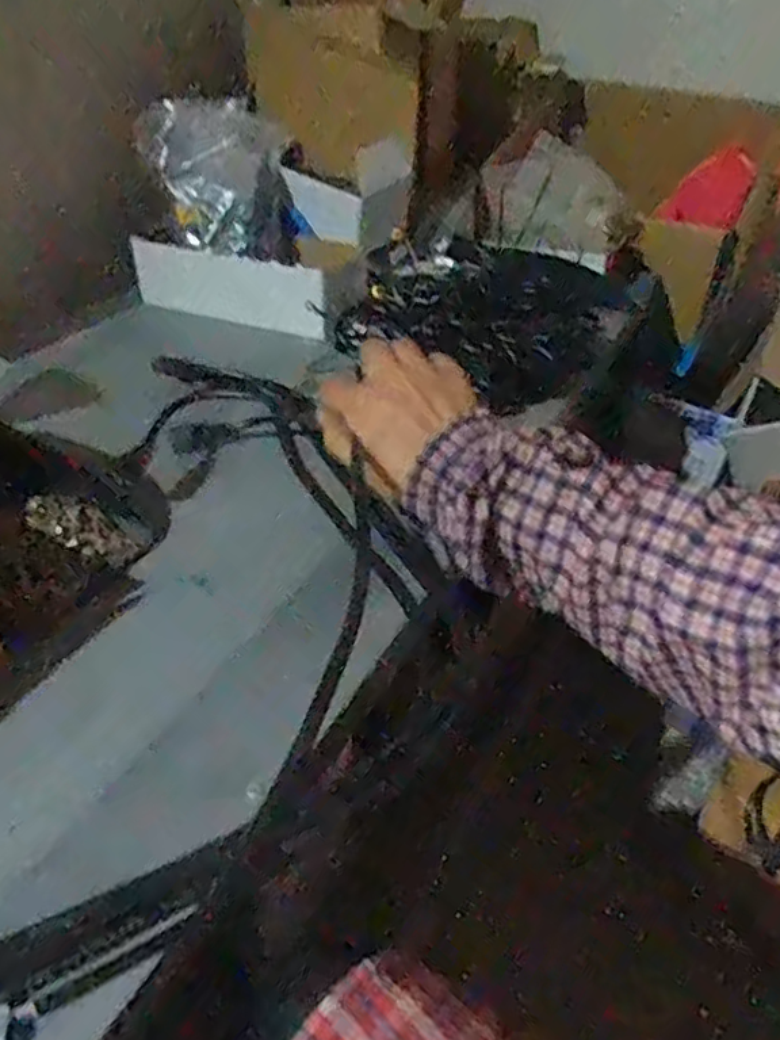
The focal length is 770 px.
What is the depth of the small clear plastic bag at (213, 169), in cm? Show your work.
Edges: (225, 98), (225, 255)
True size ≈ 20.4 cm
Size in the image = 255 - 98 = 157 px
Distance from the camera = focal length × true size / size in the image = 770 × 20.4 / 157 = 100.1 cm
